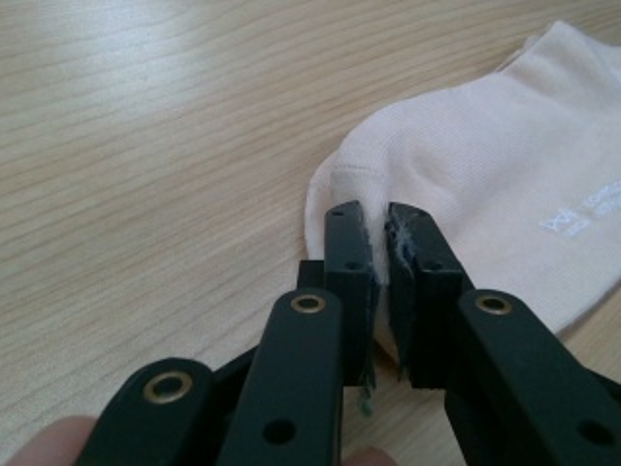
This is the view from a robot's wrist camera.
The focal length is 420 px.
Can you tell how far the sock seen at column 521, row 166 is from the camera? Tell me briefly. Write "n/a" for anything that's not in the picture.
Maybe 12.9 centimetres.
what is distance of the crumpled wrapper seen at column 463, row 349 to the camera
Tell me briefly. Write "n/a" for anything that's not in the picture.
n/a
